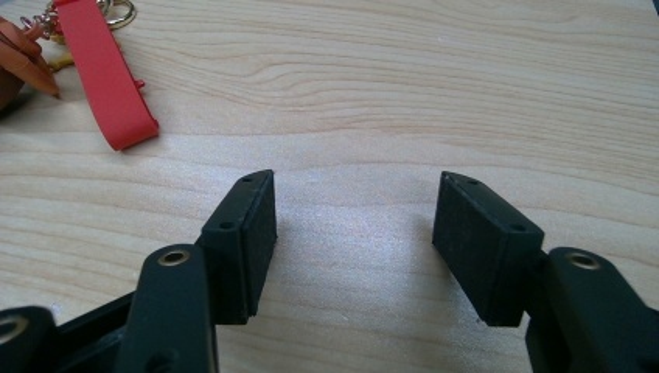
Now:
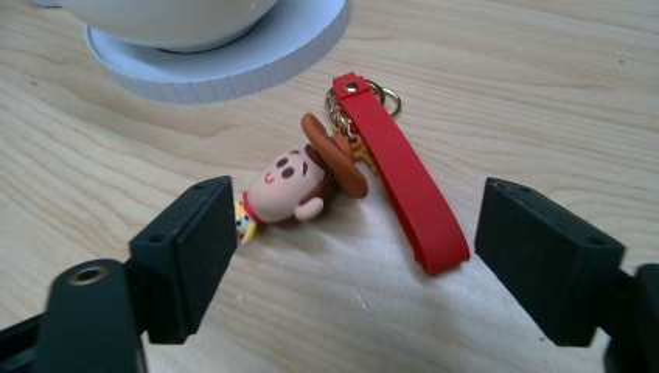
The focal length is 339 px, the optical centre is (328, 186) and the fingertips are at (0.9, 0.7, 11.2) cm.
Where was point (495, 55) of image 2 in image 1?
out of view
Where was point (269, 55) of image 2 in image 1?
out of view
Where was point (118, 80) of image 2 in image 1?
out of view
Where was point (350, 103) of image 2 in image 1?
[65, 9]
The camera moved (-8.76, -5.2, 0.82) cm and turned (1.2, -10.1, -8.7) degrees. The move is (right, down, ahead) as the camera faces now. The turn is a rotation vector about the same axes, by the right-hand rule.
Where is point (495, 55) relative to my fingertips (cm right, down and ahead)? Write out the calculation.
Same point in image 1: out of view, so can't triangulate
Depth ≈ 18.7 cm
Right of the camera = (x − centre x) × depth ÷ focal length = (495 − 328) × 18.7 ÷ 339 = 9.2 cm
Down from the camera = (y − centre y) × depth ÷ focal length = (55 − 186) × 18.7 ÷ 339 = -7.2 cm
Offset = (right, down, depth) − fingertips = (9.2, -7.2, 18.7) − (0.9, 0.7, 11.2) = (8.3, -7.9, 7.5) cm
Between the fingers? no
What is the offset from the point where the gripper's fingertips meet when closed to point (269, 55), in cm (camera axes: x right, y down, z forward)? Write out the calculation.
Same point in image 1: out of view, so can't triangulate
Depth ≈ 17.9 cm
Right of the camera = (x − centre x) × depth ÷ focal length = (269 − 328) × 17.9 ÷ 339 = -3.1 cm
Down from the camera = (y − centre y) × depth ÷ focal length = (55 − 186) × 17.9 ÷ 339 = -6.9 cm
Offset = (right, down, depth) − fingertips = (-3.1, -6.9, 17.9) − (0.9, 0.7, 11.2) = (-4.0, -7.6, 6.7) cm
Between the fingers? no
